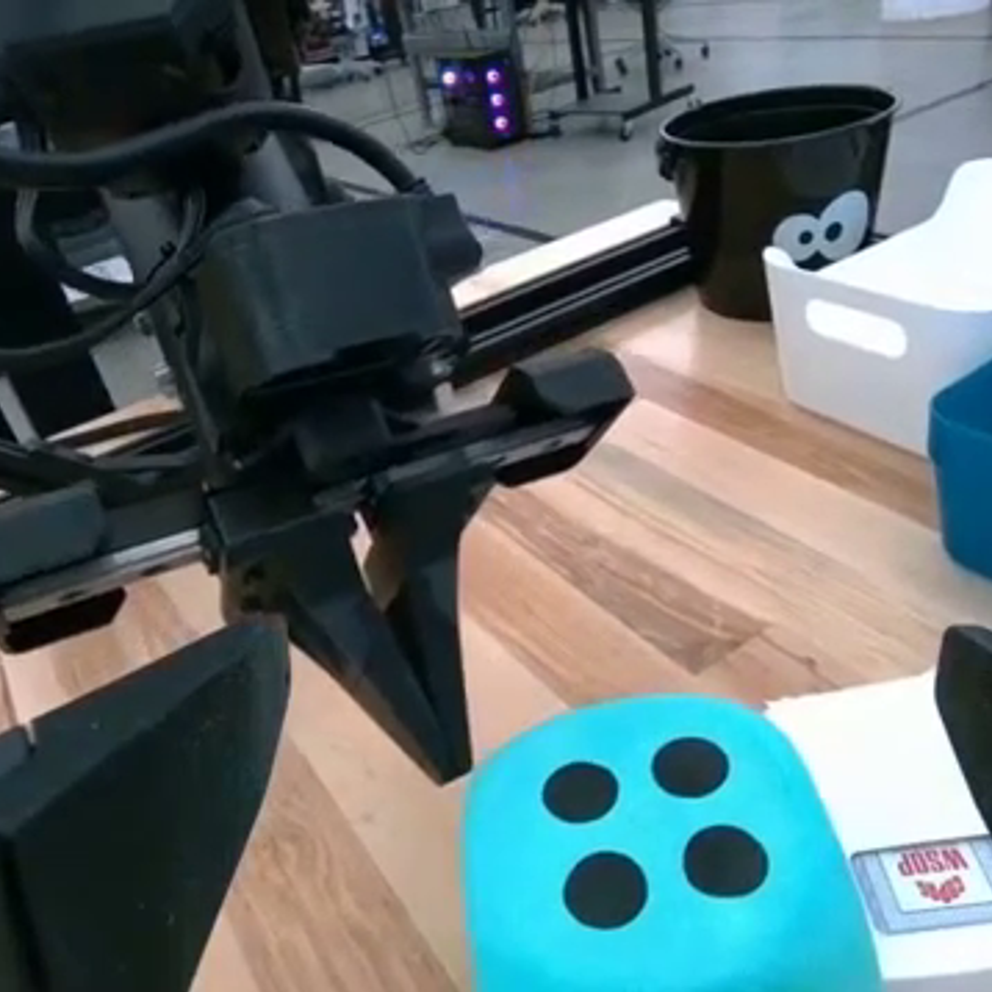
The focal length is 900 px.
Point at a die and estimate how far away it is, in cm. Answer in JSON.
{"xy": [658, 877], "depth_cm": 18.1}
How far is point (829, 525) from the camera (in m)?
0.399
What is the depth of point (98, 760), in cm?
6.8
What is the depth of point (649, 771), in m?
0.204
